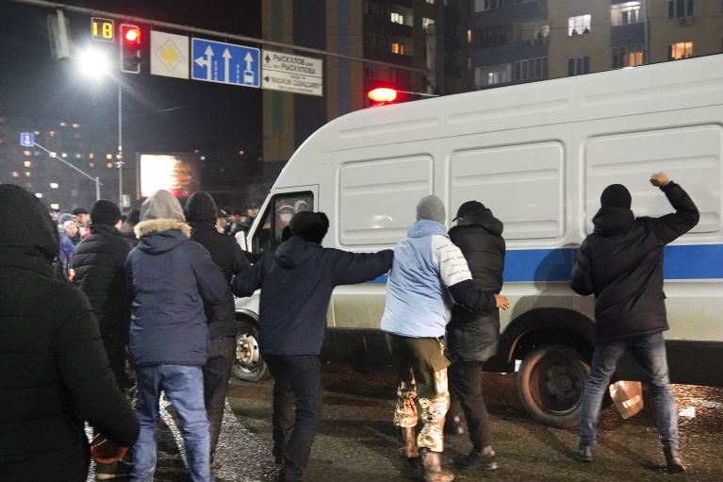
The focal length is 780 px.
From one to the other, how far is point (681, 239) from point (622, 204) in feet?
2.61

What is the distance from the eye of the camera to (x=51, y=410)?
2357 millimetres

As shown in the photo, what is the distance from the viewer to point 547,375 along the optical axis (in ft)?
21.8

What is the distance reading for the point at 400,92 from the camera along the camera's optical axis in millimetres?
11116

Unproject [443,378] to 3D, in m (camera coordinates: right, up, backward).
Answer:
(0.54, -0.91, -5.14)

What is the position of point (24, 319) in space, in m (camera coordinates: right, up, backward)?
(-0.98, -0.23, -2.33)

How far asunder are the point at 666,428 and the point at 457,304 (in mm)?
1687

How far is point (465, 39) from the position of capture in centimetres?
7799

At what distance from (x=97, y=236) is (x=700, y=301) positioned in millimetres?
4496

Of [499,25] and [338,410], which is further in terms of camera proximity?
[499,25]

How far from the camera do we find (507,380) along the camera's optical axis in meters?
8.56

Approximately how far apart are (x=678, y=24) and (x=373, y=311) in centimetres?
4260

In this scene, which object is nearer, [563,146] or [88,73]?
[563,146]

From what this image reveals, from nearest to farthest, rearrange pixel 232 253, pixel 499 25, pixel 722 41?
pixel 232 253, pixel 722 41, pixel 499 25

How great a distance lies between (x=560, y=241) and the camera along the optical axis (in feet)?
21.0

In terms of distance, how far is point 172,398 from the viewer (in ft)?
15.4

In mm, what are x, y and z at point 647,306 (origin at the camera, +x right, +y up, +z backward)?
(1934, -440, -5216)

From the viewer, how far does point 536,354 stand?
6.60m

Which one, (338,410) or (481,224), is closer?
(481,224)

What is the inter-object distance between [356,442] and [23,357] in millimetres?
4247

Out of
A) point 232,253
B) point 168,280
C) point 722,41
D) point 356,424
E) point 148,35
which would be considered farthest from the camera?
point 722,41

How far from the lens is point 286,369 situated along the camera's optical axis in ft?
16.4

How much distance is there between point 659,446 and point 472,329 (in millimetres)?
1814
